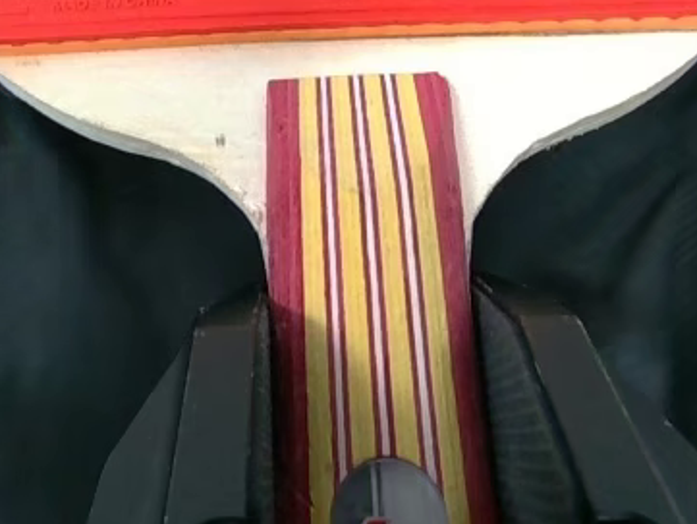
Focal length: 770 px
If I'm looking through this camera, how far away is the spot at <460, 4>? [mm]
Close to 107 mm.
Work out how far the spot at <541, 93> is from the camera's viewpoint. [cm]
Looks like 10.6 cm.
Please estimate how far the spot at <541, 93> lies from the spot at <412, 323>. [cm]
roughly 4.2 cm
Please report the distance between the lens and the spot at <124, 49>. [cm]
I'd estimate 10.5 cm.
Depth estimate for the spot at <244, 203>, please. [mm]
99 mm.
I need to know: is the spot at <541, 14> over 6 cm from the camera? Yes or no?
yes
